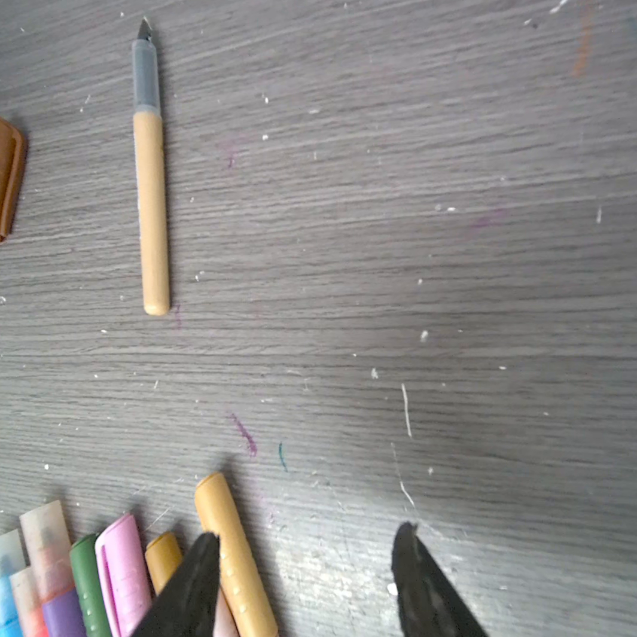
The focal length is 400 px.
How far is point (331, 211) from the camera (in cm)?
15.2
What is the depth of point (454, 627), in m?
0.06
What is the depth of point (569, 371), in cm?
12.4
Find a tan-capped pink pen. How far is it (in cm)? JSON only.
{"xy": [235, 569], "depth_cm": 7.7}
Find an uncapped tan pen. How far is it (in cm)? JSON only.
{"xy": [152, 209], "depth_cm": 16.8}
